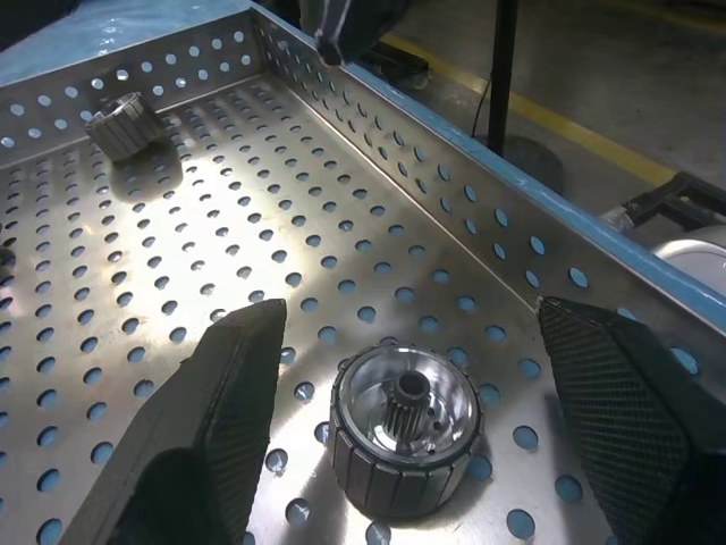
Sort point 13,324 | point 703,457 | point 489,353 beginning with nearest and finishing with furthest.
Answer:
point 703,457
point 489,353
point 13,324

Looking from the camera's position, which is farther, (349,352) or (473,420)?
(349,352)

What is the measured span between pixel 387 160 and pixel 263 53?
0.153 metres

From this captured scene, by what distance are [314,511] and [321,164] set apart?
0.488 ft

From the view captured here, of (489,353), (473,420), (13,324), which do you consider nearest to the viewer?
(473,420)

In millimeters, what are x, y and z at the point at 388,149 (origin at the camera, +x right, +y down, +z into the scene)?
(11, -54, 184)

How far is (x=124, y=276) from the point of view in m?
0.176

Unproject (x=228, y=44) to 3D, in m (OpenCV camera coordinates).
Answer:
(-0.082, -0.145, 0.270)

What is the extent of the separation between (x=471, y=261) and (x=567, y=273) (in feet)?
0.124

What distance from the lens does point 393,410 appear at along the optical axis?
100mm

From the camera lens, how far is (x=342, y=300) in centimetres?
14.9

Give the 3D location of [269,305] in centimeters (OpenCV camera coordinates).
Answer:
(-2.1, 0.6, 10.0)

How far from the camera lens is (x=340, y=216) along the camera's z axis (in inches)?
7.05

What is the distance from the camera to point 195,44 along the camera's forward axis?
262 millimetres

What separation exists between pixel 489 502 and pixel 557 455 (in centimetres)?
2.0

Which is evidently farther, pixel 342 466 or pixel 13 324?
pixel 13 324

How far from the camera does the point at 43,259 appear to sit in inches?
7.45

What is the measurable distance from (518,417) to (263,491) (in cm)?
6.7

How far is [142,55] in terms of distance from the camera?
255 mm

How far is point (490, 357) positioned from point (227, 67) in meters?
0.248

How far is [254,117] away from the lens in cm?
24.9

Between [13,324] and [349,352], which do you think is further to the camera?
[13,324]

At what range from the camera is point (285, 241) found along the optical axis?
17.3cm
